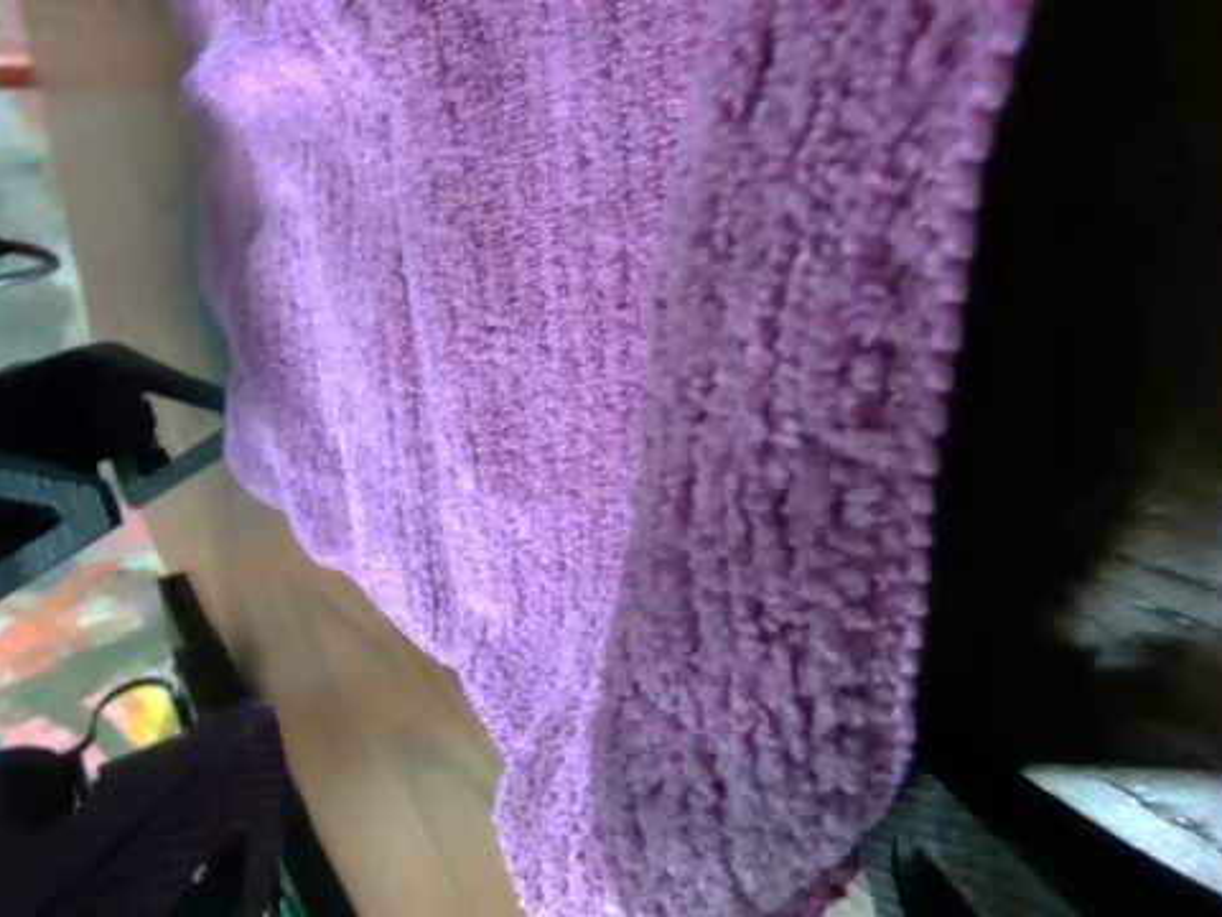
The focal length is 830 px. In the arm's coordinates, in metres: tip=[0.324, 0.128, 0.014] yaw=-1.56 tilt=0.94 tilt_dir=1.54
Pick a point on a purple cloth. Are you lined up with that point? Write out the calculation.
Purple cloth: pixel (591, 243)
Spot straight below the gripper: (595, 738)
Error right in the picture ≈ -0.030 m
Error up in the picture ≈ 0.052 m
Picture right, in the arm's axes = (cos(yaw), sin(yaw)) = (cos(-1.56), sin(-1.56)) = (0.011, -1.000)
Picture up, in the arm's axes = (-sin(yaw), cos(yaw)) = (1.000, 0.011)
Move = error right × picture right + error up × picture up = -0.030 × (0.011, -1.000) + 0.052 × (1.000, 0.011) = (0.052, 0.031) m
Target = tip + move = (0.324, 0.128) + (0.052, 0.031) = (0.376, 0.159) m
Length of the move = √(0.052² + 0.031²) = 0.061 m
Lined up (within 0.02 m)? 0.061 ≥ 0.02, so no
